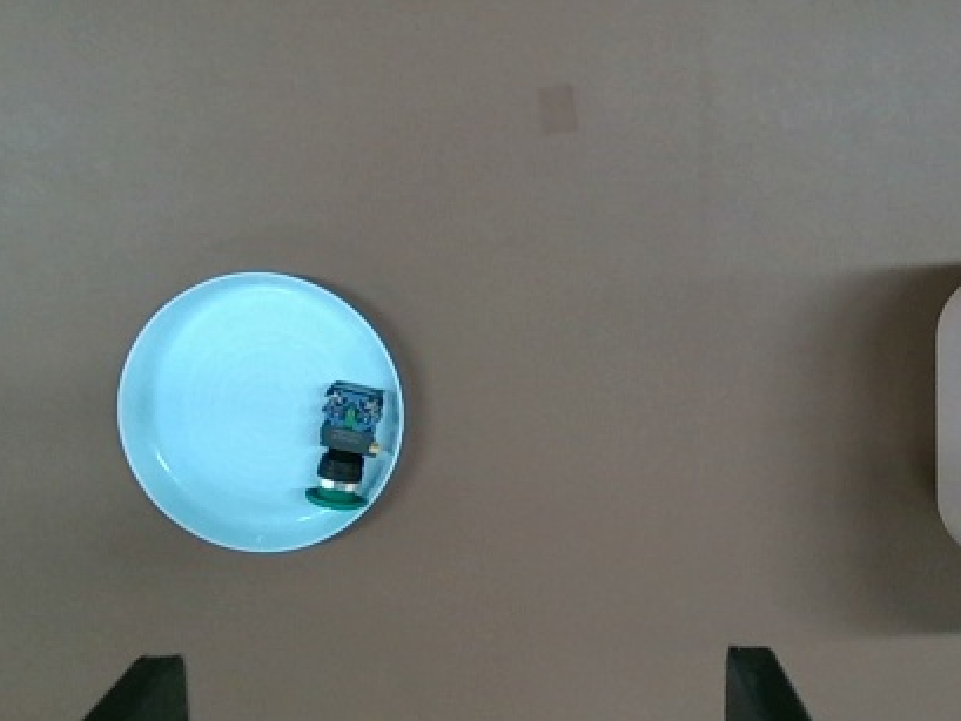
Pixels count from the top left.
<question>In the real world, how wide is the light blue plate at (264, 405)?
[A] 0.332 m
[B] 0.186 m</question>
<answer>B</answer>
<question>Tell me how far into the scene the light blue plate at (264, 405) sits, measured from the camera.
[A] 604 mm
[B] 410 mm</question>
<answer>A</answer>
